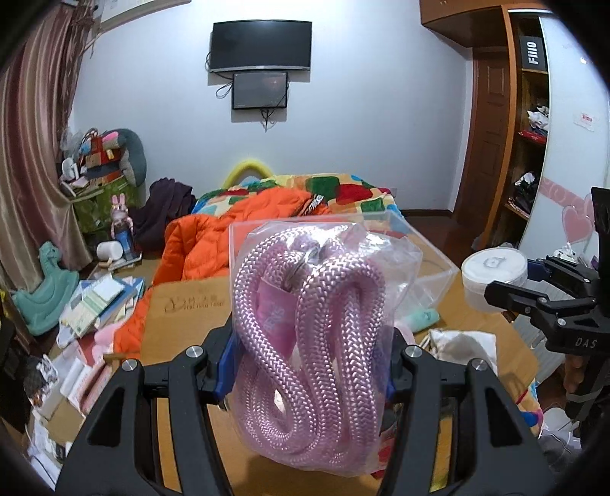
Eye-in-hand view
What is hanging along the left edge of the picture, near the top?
It is a long, shiny curtain.
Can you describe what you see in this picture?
Your black gripper is holding a clear plastic package of coiled pink rope over a wooden table, with a clear bin, an orange jacket-like item, a colourful bed and a wall-mounted screen behind it, while another black gripper holds a round white lidded object on the right.
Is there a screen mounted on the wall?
Yes, there is a dark screen mounted high on the back wall.
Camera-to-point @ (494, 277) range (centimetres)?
13.4 cm
